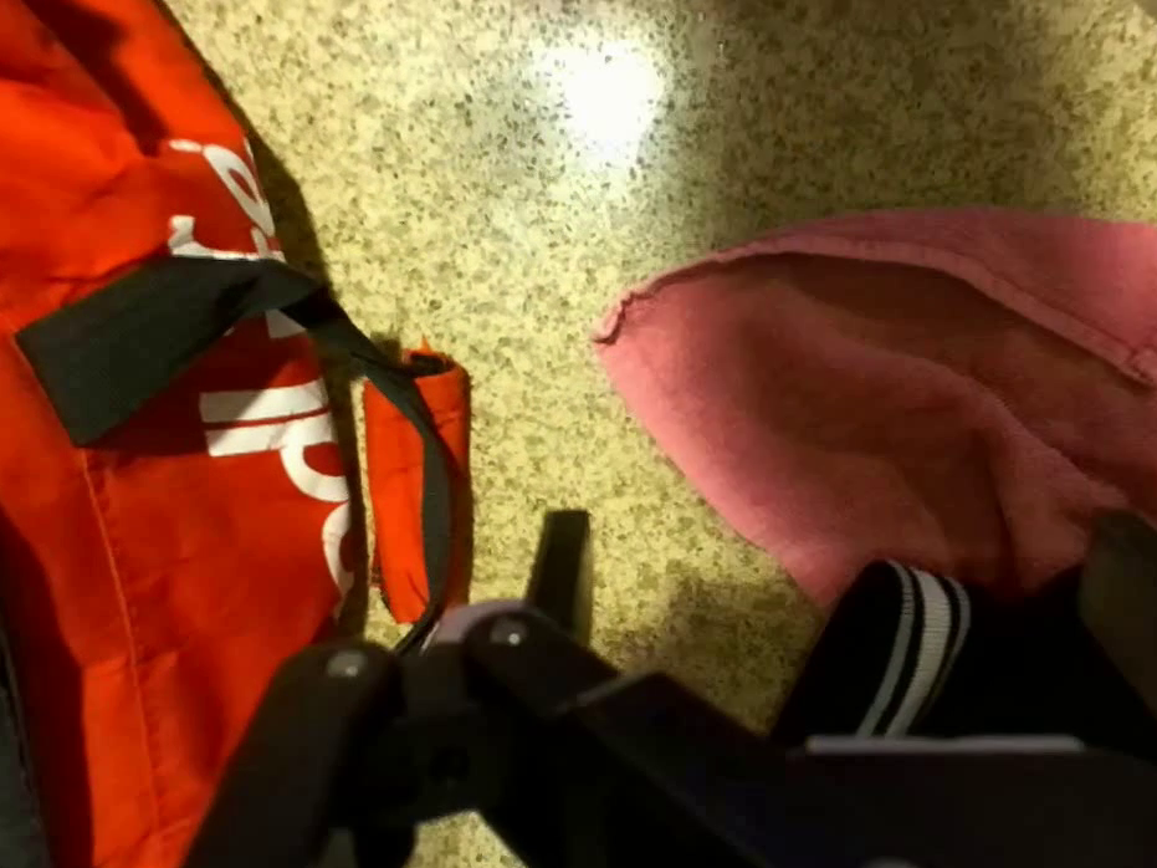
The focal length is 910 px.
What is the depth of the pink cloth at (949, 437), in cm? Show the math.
Physical size ≈ 15.0 cm
Endpoints: (917, 211), (970, 581)
Apparent size = √((970 - 917)² + (581 - 211)²) = 374 px
Distance = focal length × physical size / apparent size = 910 × 15.0 / 374 = 36.5 cm
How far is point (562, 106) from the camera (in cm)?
35.9
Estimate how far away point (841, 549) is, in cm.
37.4
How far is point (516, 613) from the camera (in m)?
0.12
